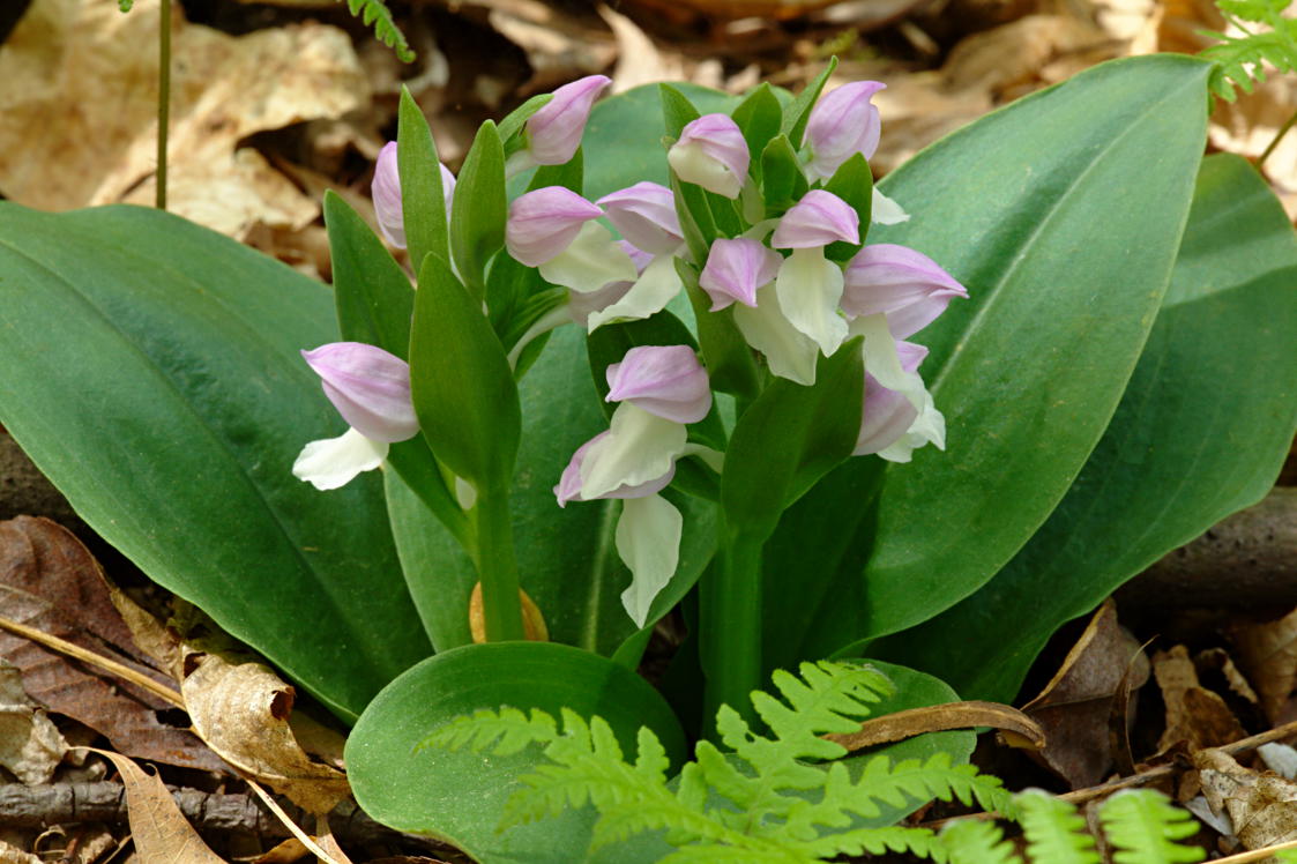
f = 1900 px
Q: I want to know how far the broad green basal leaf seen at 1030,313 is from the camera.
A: 31.2 centimeters.
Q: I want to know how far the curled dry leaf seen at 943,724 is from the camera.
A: 27.7 centimeters.
